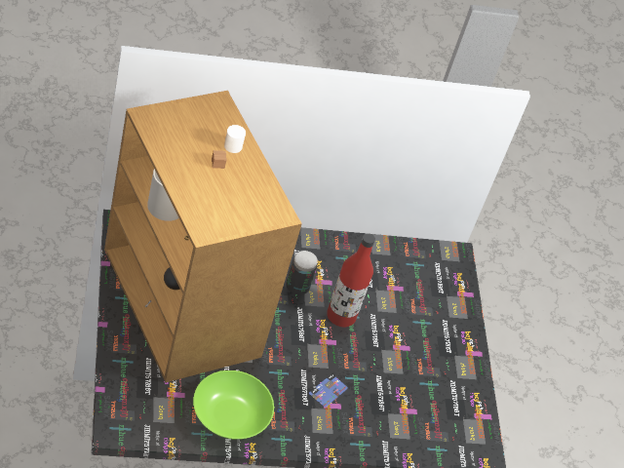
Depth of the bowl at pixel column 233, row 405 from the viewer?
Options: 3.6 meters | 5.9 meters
3.6 meters
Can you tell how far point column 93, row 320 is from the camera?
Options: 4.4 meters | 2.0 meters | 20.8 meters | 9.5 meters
4.4 meters
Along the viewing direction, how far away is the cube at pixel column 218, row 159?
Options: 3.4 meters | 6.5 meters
3.4 meters
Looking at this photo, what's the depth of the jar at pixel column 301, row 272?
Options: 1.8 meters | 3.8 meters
3.8 meters
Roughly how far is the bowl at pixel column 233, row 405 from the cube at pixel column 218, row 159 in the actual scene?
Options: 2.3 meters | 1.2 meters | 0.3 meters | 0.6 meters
0.6 meters
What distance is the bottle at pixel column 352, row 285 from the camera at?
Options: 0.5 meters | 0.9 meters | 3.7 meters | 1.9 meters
3.7 meters
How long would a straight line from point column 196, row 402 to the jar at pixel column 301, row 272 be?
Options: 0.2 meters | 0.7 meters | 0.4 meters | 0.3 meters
0.4 meters
